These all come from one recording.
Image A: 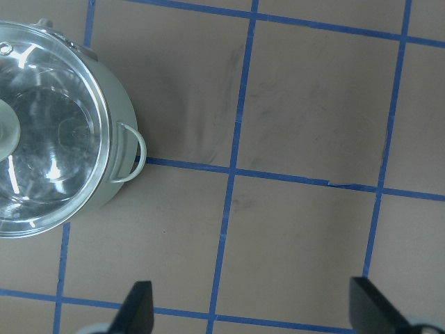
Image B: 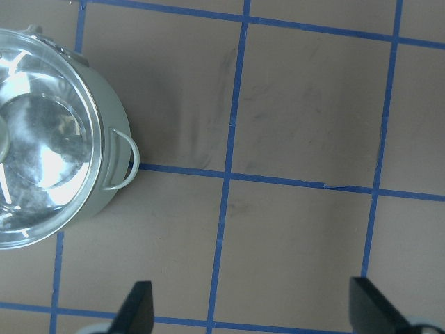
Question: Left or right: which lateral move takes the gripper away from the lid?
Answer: right

